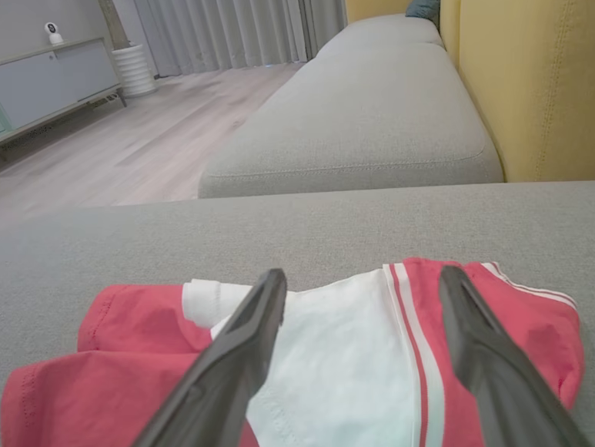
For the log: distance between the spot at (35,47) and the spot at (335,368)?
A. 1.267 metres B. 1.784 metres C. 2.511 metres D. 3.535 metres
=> D
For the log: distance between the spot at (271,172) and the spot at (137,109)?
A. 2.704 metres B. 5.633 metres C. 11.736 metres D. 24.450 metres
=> A
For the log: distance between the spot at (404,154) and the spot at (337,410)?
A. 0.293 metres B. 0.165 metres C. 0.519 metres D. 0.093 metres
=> C
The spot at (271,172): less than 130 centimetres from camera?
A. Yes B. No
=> A
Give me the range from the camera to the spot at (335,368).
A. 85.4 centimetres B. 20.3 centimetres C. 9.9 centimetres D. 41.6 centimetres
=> B
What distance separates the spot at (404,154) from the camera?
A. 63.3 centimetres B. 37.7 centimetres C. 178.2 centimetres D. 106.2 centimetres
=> A
